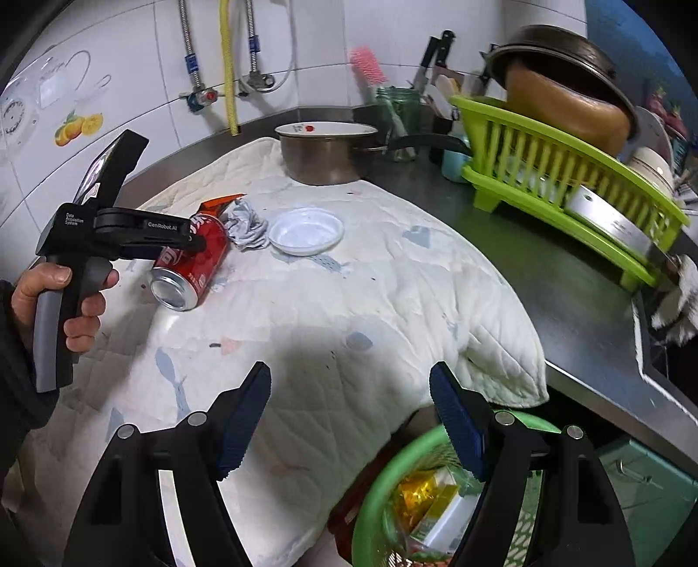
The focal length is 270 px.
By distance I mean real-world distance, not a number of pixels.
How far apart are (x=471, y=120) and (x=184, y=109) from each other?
1.681 ft

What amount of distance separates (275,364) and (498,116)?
0.399 m

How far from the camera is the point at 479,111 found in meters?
0.270

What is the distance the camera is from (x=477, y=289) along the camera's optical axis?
258mm

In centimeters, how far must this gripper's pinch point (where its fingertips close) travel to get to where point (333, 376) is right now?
8.7

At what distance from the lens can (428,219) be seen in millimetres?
358

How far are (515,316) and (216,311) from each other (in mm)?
315

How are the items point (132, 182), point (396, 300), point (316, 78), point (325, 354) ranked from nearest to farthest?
point (325, 354), point (396, 300), point (132, 182), point (316, 78)

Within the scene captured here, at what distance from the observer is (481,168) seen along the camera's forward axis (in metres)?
0.345

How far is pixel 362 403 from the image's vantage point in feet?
0.641

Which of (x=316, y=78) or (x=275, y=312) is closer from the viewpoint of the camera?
(x=275, y=312)

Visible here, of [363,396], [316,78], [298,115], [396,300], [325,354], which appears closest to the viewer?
[363,396]

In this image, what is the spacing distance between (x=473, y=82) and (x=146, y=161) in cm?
73.6

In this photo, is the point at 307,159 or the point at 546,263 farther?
the point at 307,159

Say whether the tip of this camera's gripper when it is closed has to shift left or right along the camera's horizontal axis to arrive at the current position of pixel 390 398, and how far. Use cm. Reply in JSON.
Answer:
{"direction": "right", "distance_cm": 3.2}

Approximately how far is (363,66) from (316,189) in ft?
0.987

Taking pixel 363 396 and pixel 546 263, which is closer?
pixel 363 396

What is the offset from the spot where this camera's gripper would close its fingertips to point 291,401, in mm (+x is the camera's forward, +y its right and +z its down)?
(68, -46, 46)

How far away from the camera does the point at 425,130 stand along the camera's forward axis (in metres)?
0.498

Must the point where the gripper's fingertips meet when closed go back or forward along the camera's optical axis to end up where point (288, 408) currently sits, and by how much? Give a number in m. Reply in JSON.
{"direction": "forward", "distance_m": 0.064}

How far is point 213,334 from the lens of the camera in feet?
0.800

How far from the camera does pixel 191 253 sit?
0.806ft

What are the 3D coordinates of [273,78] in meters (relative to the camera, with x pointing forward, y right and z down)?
(0.391, -0.149, -0.438)

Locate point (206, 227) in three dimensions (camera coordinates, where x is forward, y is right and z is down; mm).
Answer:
(277, -166, -82)

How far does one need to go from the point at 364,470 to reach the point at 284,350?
0.438 feet

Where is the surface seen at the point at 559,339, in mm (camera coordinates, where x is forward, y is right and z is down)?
(225, 231, 46)

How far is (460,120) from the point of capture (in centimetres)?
39.5
